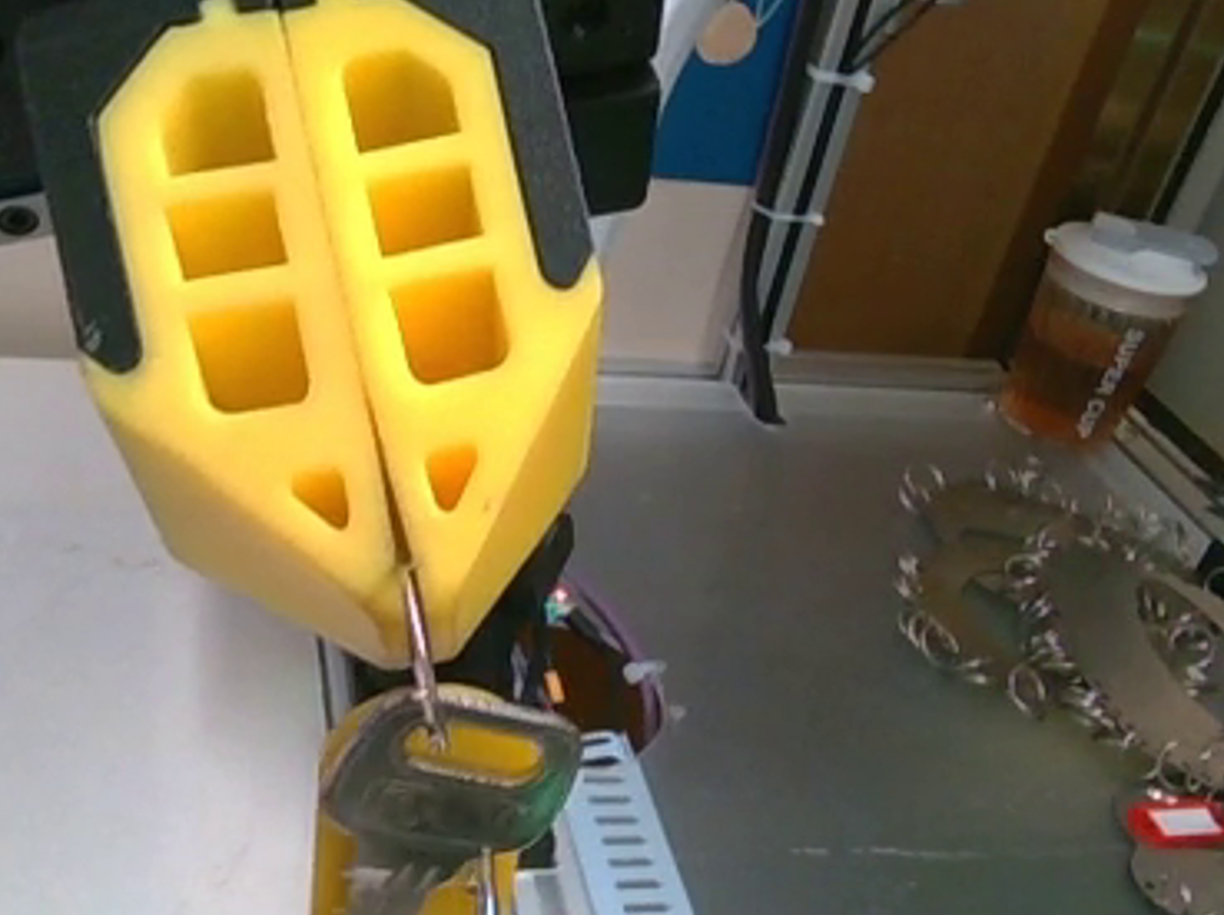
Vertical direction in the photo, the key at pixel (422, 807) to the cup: up.
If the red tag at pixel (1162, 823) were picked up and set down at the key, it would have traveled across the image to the left.
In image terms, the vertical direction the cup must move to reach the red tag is down.
